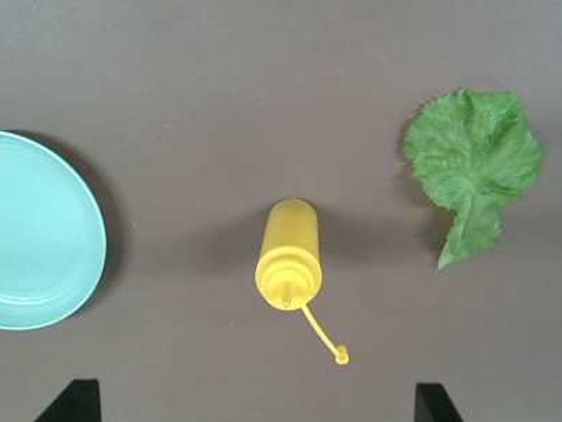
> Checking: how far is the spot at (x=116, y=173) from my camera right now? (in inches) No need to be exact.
20
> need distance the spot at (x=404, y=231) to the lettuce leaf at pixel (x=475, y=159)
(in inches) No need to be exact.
4
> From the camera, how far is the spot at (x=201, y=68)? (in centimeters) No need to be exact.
47
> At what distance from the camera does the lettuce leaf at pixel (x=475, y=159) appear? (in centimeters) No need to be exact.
47
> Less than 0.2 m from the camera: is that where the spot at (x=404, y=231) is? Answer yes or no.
no
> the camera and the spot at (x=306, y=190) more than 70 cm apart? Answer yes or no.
no
